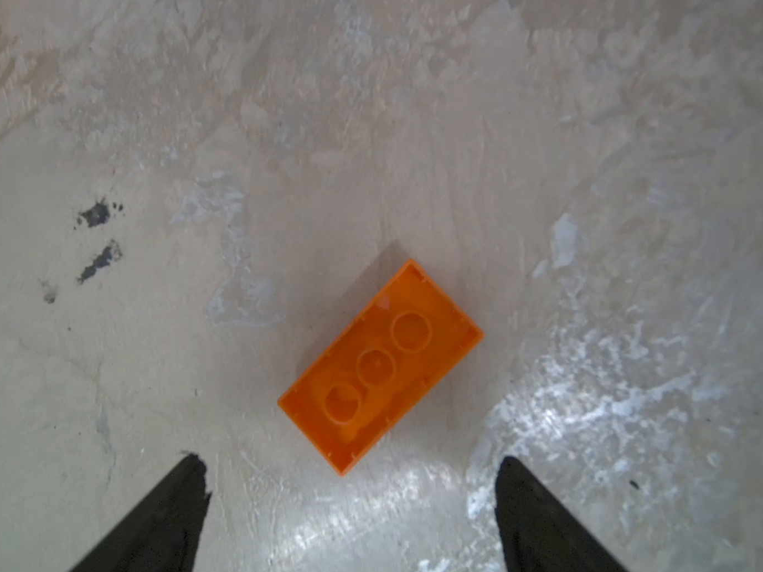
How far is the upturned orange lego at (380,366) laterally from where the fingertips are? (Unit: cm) Should be 1.1 centimeters right.
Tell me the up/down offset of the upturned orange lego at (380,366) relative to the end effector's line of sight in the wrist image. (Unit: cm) That's 0.8 centimeters up, gripper frame.
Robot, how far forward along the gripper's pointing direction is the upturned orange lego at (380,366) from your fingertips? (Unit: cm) The upturned orange lego at (380,366): 3.4 centimeters.
